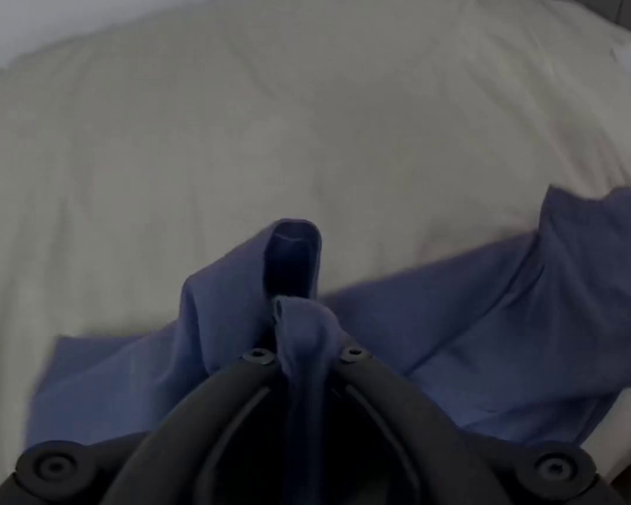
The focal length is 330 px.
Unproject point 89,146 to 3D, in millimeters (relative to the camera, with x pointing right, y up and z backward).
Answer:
(-257, 110, -308)

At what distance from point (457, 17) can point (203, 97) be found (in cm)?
48.0

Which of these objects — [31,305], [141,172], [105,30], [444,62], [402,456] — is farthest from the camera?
[105,30]

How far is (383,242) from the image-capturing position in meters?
0.233

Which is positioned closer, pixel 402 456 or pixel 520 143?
pixel 402 456

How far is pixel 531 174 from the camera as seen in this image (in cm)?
26.1

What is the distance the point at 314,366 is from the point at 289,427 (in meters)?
0.020

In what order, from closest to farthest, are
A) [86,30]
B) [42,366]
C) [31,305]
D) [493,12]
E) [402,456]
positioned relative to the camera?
[402,456] < [42,366] < [31,305] < [493,12] < [86,30]

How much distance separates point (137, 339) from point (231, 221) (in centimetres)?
11.1

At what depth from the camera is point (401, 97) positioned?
33.0 cm

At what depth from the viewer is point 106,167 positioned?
28.7 cm

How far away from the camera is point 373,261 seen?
8.90 inches

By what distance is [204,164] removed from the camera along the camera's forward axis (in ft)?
0.929

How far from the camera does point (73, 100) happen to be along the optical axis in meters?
0.376

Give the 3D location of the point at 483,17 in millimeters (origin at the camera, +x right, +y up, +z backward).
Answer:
(328, 423, -471)

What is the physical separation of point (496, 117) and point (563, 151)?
0.082 meters

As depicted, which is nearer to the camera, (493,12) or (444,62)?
(444,62)

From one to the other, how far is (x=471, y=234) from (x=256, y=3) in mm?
672

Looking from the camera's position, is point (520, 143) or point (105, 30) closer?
point (520, 143)

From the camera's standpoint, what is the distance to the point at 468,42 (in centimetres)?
40.8

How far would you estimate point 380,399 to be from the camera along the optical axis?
0.251 ft

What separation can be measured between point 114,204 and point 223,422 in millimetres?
259

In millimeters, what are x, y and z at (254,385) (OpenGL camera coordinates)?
(-15, -35, -84)
